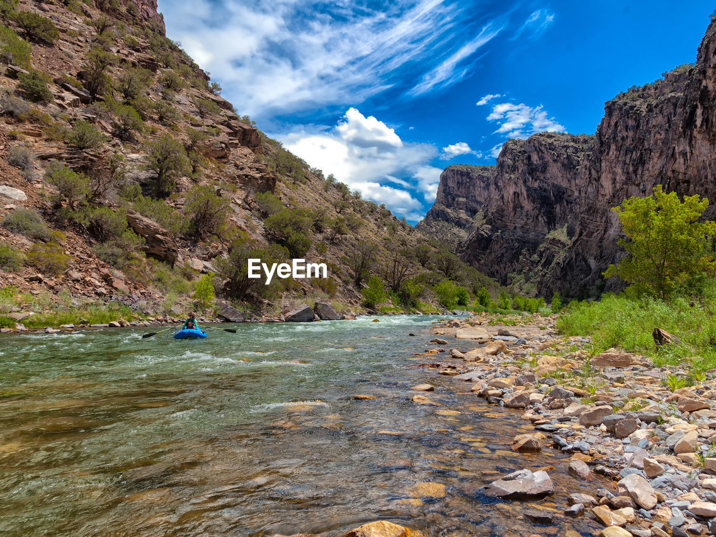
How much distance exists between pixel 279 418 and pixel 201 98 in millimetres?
67405

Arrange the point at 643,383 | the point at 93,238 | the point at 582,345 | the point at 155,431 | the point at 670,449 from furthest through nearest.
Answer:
the point at 93,238, the point at 582,345, the point at 643,383, the point at 155,431, the point at 670,449

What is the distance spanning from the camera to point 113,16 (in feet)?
193

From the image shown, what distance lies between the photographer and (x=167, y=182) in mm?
37468

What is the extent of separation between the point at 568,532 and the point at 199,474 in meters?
4.20

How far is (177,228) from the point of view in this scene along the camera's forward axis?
33.3 m

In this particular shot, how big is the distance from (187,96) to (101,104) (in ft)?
74.8

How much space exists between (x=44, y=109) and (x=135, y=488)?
39879mm

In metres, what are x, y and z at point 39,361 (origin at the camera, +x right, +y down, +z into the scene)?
(-9.93, 2.88, 10.59)

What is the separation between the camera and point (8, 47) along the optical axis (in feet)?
104

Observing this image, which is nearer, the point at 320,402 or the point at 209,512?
the point at 209,512

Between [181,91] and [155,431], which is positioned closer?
[155,431]

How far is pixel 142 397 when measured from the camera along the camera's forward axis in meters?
7.60

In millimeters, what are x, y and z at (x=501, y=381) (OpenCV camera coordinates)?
(3782, 2983, 9329)

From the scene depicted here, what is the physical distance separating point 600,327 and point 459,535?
590 inches

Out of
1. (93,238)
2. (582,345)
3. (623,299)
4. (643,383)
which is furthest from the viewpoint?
(93,238)

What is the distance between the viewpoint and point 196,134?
1870 inches

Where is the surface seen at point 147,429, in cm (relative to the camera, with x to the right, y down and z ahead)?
(-360, 274, 584)

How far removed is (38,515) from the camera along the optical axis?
3427 millimetres

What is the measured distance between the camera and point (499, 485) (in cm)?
418

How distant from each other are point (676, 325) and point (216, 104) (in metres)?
71.2

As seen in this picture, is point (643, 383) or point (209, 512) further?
point (643, 383)

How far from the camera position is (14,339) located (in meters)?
13.9
